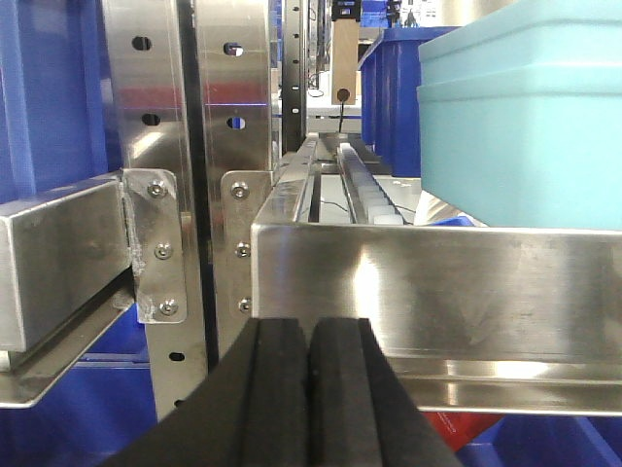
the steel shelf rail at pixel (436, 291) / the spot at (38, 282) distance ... 8.2 inches
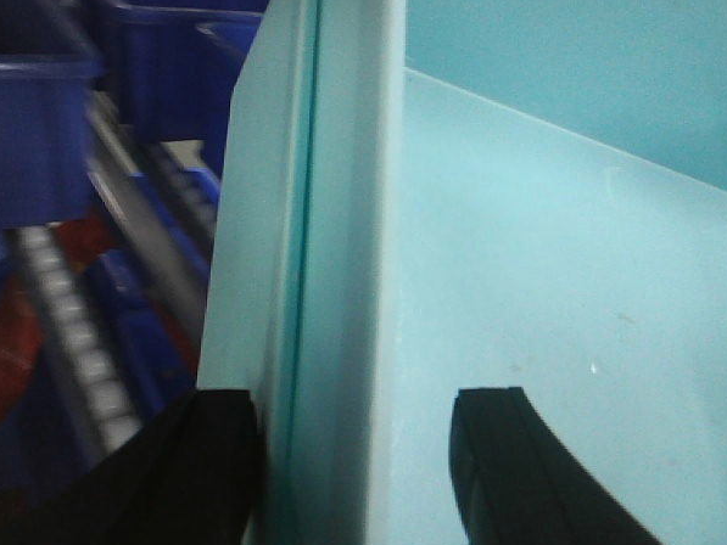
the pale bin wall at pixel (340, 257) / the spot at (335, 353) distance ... 0.7 inches
